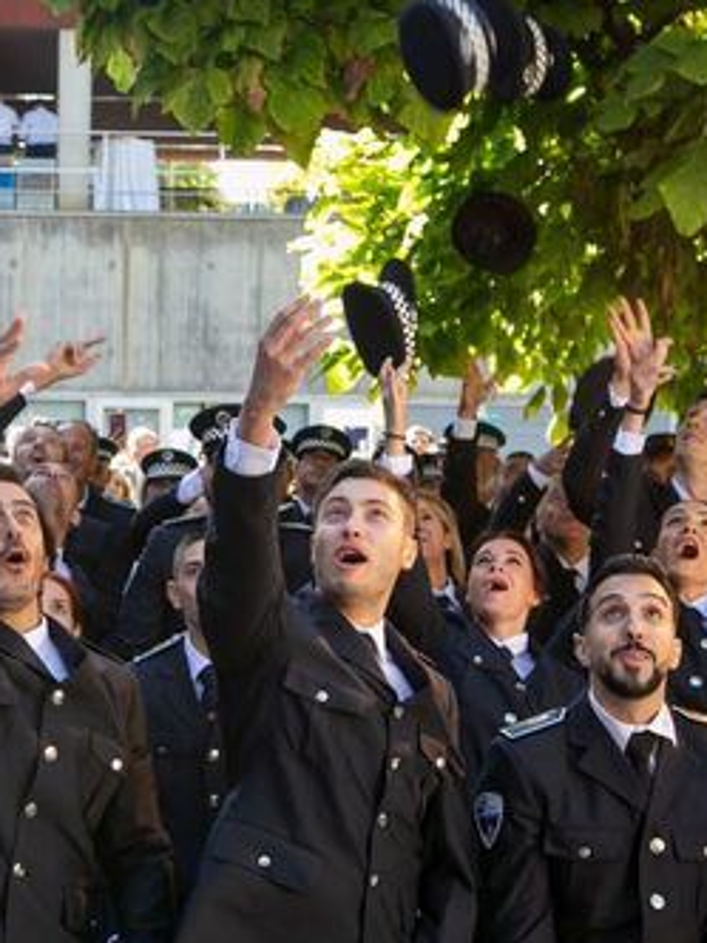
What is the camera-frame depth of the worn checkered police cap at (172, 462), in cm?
1293.8
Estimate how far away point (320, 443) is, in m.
11.906
